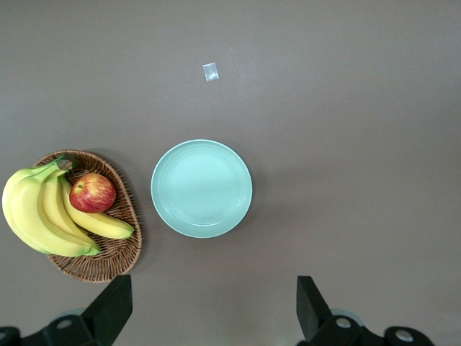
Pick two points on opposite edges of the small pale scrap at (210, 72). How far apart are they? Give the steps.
Real span ≈ 3.2 cm
Edges: (208, 63), (213, 80)
Span in the image = √((213 − 208)² + (80 − 63)²) = 18 px
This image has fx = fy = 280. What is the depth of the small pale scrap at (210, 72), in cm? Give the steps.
Depth = focal length × real span ÷ span in the image = 280 × 3.2 ÷ 18 = 49.8 cm
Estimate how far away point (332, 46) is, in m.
0.515
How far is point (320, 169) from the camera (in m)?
0.559
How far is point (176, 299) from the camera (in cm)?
61.9
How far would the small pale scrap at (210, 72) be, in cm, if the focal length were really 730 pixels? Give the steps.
Depth = focal length × real span ÷ span in the image = 730 × 3.2 ÷ 18 = 129.8 cm
